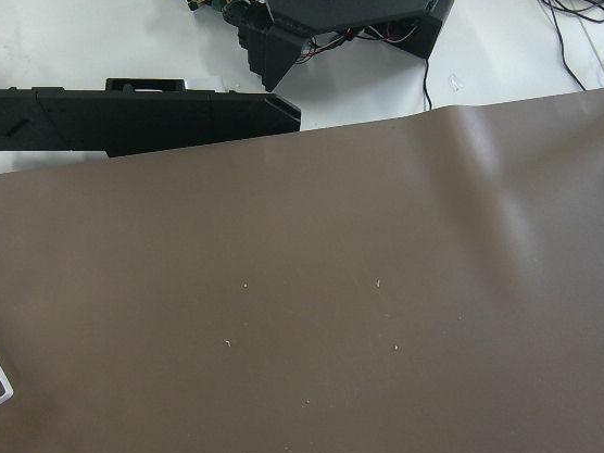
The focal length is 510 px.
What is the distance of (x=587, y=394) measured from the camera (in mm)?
541

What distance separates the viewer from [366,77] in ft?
2.58

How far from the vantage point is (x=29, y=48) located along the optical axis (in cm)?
74.1

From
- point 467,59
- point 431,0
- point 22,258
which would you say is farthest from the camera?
point 467,59

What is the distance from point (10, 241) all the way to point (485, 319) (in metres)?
0.52

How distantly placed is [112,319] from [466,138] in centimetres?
46.6

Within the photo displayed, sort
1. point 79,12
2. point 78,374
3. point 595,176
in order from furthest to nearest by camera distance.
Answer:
point 79,12
point 595,176
point 78,374

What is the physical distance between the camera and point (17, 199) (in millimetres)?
551

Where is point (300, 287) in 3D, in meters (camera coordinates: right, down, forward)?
(-0.002, 0.066, 0.550)

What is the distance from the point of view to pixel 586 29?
0.87 metres

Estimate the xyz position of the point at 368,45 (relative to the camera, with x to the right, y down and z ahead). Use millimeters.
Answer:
(106, -288, 809)

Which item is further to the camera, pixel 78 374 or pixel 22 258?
pixel 22 258

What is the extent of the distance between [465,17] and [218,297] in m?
0.64

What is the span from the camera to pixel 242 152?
60.0 cm

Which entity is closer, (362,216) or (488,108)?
(362,216)

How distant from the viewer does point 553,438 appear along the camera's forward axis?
52.1 centimetres

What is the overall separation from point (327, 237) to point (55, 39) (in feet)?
1.70

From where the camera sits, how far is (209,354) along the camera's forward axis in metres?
0.52

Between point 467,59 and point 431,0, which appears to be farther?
point 467,59

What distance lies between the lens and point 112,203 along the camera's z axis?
56.1cm

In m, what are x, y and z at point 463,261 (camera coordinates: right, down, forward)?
(0.185, 0.040, 0.581)

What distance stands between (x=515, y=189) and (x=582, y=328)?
0.18 metres

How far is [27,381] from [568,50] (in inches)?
36.12
